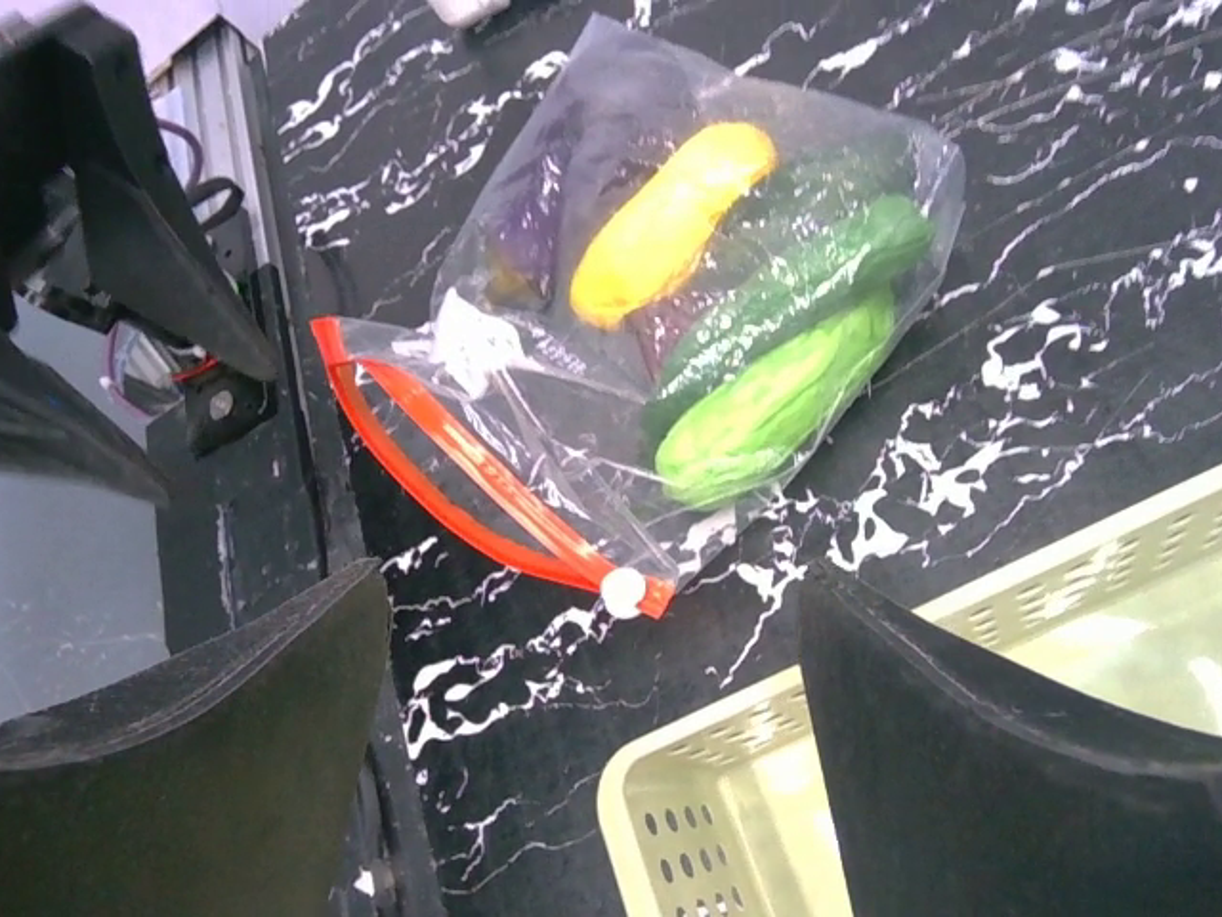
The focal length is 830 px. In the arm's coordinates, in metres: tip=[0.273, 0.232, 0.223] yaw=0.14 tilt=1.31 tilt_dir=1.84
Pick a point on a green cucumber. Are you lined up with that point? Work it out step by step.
Green cucumber: at (743, 434)
Where the gripper would land if it went straight down: (763, 674)
Error right in the image ~ -0.010 m
Error up in the image ~ 0.100 m
Image right, in the arm's axes = (cos(yaw), sin(yaw)) = (cos(0.14), sin(0.14)) = (0.990, 0.140)
Image up, in the arm's axes = (-sin(yaw), cos(yaw)) = (-0.140, 0.990)
Move = error right * image right + error up * image up = -0.010 * (0.990, 0.140) + 0.100 * (-0.140, 0.990) = (-0.024, 0.098) m
New position = tip + move = (0.273, 0.232) + (-0.024, 0.098) = (0.249, 0.330) m
Distance to move = sqrt((-0.024)**2 + 0.098**2) = 0.101 m
Lined up (within 0.02 m)? 0.101 >= 0.02, so no
